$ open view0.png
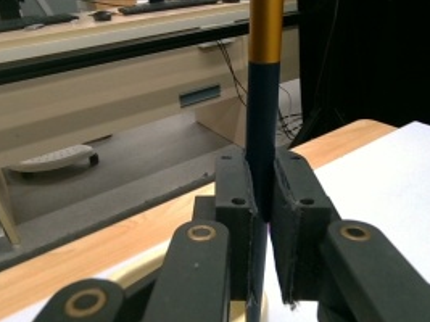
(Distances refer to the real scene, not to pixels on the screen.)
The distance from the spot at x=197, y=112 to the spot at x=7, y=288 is 6.1 feet.
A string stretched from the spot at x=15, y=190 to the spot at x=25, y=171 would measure 0.6 feet.
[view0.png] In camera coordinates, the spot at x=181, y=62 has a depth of 4.8 feet.
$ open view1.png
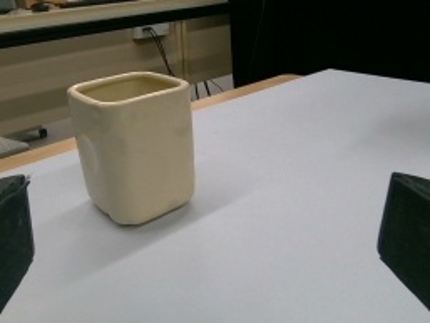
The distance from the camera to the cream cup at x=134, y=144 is 0.8 feet.
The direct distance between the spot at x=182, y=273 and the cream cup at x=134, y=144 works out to 0.3 feet.
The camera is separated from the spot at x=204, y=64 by 6.2 feet.
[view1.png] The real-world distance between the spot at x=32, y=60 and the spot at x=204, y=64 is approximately 2.9 feet.
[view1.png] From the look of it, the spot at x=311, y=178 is 1.2 feet from the camera.
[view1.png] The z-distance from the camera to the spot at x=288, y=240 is 0.9 feet.
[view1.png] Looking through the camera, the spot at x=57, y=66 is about 4.5 feet away.
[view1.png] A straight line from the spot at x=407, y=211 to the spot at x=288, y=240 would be 0.7 feet long.
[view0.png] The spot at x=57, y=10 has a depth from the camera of 5.9 feet.
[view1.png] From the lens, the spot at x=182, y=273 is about 0.8 feet away.
